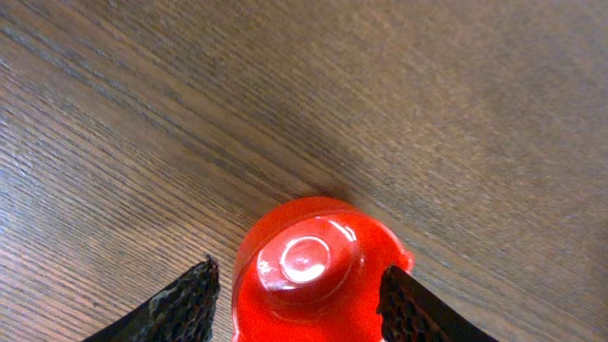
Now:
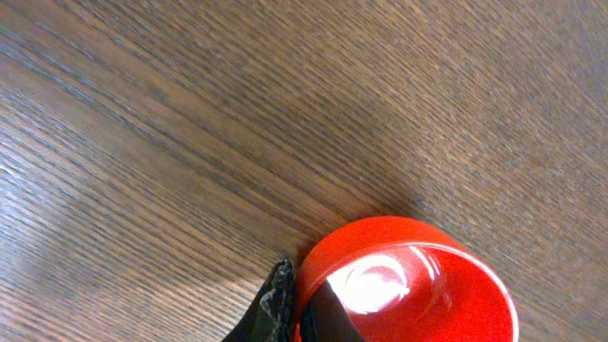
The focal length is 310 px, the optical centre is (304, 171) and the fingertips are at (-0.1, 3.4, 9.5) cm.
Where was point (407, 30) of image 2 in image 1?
[378, 41]
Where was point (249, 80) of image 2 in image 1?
[248, 82]
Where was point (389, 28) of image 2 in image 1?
[364, 39]
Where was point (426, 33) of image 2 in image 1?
[394, 43]
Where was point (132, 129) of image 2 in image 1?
[152, 123]
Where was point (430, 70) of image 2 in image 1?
[399, 73]
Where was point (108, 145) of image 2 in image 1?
[133, 137]
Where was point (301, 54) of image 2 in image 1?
[291, 61]
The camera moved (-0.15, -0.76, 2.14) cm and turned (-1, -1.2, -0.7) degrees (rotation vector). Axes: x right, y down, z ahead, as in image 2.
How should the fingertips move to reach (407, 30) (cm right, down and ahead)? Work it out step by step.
Same point in image 1: (378, 41)
Lens distortion: small
Corrected for the turn = (378, 41) rotated by (1, 1.2, 0.7) degrees = (387, 35)
Disparity in x = 387 - 407 = -20 px
Pixels from centre = 387 - 304 = 83 px
Depth = (focal length * move right - pixels from centre * move ahead) / disparity = (310 * (-0.15) - 83 * 2.14) / (-20) = (-46.5 - 177.62) / (-20) = -224.12 / (-20) = 11.2 cm
Right of the camera = (x - centre x) * depth / focal length = (407 - 304) * 11.2 / 310 = 3.7 cm
Down from the camera = (y - centre y) * depth / focal length = (30 - 171) * 11.2 / 310 = -5.1 cm
Offset = (right, down, depth) - fingertips = (3.7, -5.1, 11.2) - (-0.1, 3.4, 9.5) = (3.8, -8.5, 1.7) cm
If I closed now, would that point be between the fingertips? no
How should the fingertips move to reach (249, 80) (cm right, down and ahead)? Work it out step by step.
Same point in image 1: (248, 82)
Lens distortion: small
Corrected for the turn = (248, 82) rotated by (1, 1.2, 0.7) degrees = (256, 76)
Disparity in x = 256 - 249 = 7 px, too small to triangulate
Estimated depth ≈ 10.1 cm
Right of the camera = (x - centre x) * depth / focal length = (249 - 304) * 10.1 / 310 = -1.8 cm
Down from the camera = (y - centre y) * depth / focal length = (80 - 171) * 10.1 / 310 = -3.0 cm
Offset = (right, down, depth) - fingertips = (-1.8, -3.0, 10.1) - (-0.1, 3.4, 9.5) = (-1.7, -6.4, 0.6) cm
If I closed now, would that point be between the fingertips? no
